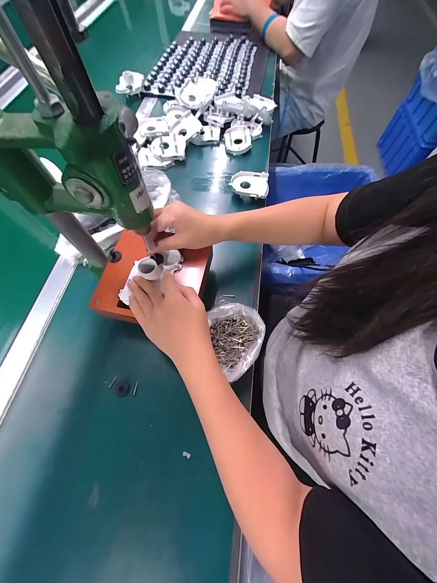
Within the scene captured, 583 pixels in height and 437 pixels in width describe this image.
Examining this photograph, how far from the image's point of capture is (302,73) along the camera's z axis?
2.585 feet

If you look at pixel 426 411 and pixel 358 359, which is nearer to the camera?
pixel 426 411

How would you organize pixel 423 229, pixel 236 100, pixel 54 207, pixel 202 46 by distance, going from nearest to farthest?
pixel 423 229 → pixel 54 207 → pixel 236 100 → pixel 202 46

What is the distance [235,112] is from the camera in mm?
567

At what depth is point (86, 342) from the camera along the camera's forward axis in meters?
0.36

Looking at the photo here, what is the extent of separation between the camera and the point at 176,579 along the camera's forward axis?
0.25m

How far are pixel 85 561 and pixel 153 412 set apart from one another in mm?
163

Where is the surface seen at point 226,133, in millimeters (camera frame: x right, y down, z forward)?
(21, -402, 553)

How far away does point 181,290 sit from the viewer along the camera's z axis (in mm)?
285

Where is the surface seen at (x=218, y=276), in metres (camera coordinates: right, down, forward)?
(0.000, -0.030, 0.440)

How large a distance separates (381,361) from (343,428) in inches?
2.90

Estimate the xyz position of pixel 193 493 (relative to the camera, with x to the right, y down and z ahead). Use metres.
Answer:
(-0.032, 0.259, 0.279)

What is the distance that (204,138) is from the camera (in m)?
0.56

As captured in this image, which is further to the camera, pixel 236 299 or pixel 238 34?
pixel 238 34

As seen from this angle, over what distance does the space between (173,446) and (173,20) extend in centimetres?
182.8

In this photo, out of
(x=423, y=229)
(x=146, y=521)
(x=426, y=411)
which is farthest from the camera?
(x=146, y=521)

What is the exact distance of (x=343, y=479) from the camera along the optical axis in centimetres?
19.8

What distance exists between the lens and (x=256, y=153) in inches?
21.95

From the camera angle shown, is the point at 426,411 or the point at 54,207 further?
the point at 54,207

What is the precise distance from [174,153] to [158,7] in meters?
1.24

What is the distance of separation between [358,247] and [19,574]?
1.787ft

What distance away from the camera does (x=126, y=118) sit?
0.23 m

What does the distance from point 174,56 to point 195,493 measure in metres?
1.14
